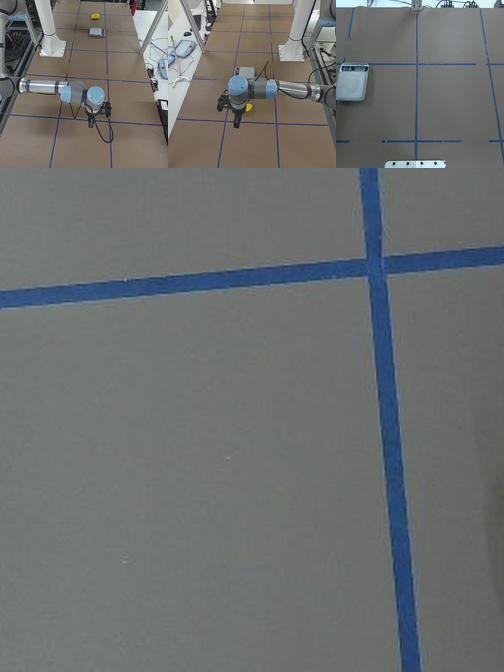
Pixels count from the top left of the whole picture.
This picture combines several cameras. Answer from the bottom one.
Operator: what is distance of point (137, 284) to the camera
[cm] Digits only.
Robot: 42.4
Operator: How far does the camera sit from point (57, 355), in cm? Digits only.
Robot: 42.6
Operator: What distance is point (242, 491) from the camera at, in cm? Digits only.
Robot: 42.8
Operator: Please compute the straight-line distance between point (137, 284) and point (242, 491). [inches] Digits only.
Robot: 5.0
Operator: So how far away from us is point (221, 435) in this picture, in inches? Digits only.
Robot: 16.8
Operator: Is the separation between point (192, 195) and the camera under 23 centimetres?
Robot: no
